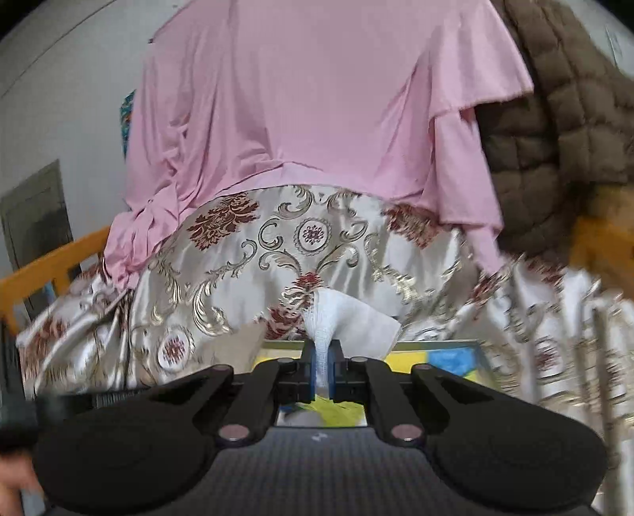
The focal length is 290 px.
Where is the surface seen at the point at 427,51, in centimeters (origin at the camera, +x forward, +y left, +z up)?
(65.0, -31.9, 67.1)

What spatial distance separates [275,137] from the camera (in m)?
0.76

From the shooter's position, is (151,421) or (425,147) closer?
(151,421)

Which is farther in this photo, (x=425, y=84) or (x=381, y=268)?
(x=425, y=84)

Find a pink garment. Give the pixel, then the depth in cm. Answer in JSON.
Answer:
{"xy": [317, 99], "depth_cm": 74.3}

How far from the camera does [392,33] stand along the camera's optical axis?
65.2 cm

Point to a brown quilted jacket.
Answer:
(555, 99)

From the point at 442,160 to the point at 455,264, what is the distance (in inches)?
8.69

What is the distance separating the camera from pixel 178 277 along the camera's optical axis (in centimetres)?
46.7

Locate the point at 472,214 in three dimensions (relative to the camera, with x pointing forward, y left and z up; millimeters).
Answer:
(503, -290, 118)

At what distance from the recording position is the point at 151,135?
2.646ft

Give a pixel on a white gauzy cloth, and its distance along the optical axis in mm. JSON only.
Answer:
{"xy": [349, 318], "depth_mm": 153}

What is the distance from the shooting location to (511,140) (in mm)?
475

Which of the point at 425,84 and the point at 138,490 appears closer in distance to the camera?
the point at 138,490

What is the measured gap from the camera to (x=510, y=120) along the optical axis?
0.45 m

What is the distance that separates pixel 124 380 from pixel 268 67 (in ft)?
2.86

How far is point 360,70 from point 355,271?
25.87 inches

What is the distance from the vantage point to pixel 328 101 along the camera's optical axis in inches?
29.30

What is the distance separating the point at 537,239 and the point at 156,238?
0.88m

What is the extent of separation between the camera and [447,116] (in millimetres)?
492
